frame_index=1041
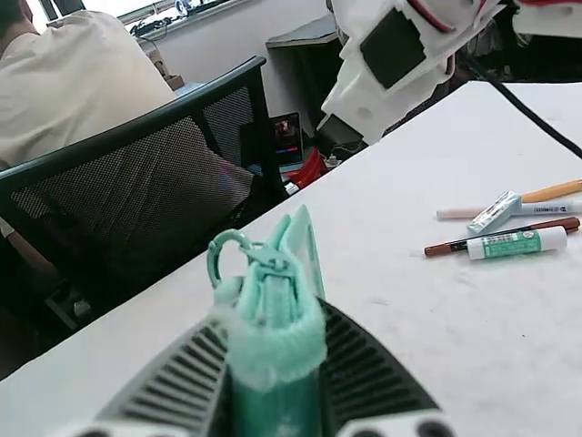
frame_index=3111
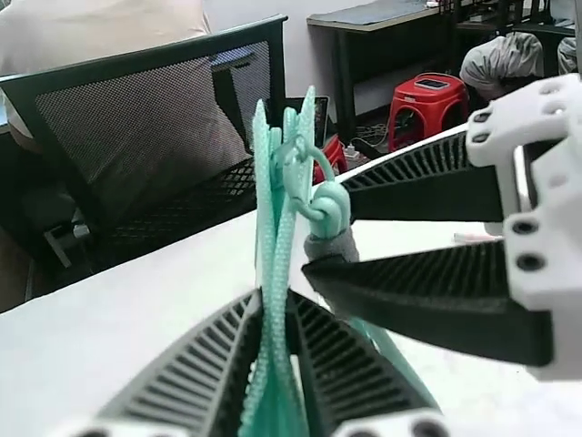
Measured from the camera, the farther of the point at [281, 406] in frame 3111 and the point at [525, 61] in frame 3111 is the point at [525, 61] in frame 3111.
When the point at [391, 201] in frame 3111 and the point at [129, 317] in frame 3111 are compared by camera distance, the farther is the point at [129, 317] in frame 3111.
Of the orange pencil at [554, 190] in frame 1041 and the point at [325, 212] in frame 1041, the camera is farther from the point at [325, 212] in frame 1041.
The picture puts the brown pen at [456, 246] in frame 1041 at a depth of forty-one centimetres.
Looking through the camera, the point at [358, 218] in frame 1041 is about fifty-two centimetres away.
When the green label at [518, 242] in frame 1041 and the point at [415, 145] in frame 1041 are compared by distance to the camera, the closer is the green label at [518, 242] in frame 1041.
